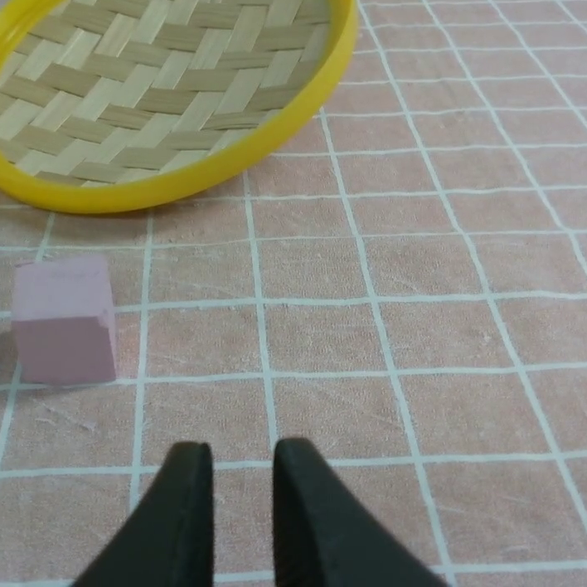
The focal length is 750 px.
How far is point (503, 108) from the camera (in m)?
0.434
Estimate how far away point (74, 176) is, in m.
0.380
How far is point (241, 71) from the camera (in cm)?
40.0
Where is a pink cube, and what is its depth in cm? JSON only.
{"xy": [63, 291], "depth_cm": 27.4}
